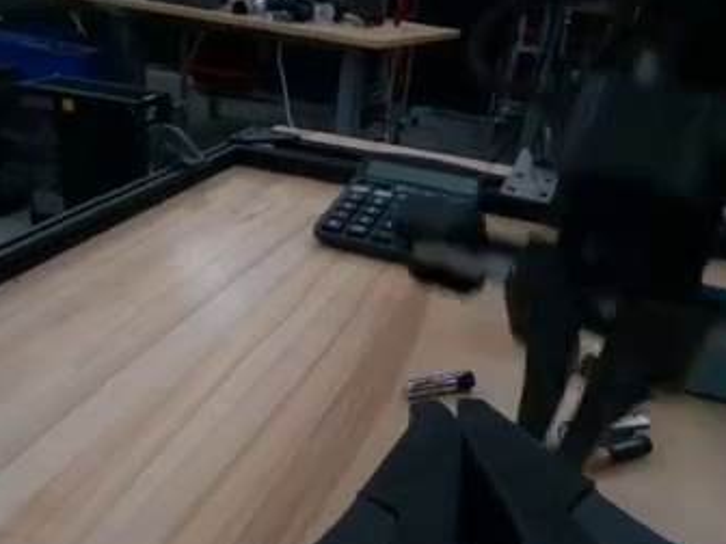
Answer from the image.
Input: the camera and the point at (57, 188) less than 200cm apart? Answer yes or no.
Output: No.
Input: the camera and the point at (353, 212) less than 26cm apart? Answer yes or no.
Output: No.
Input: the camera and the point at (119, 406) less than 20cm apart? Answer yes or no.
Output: No.
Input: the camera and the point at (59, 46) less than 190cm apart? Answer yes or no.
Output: No.
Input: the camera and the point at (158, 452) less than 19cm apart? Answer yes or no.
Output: No.
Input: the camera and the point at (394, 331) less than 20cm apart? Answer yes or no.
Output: No.
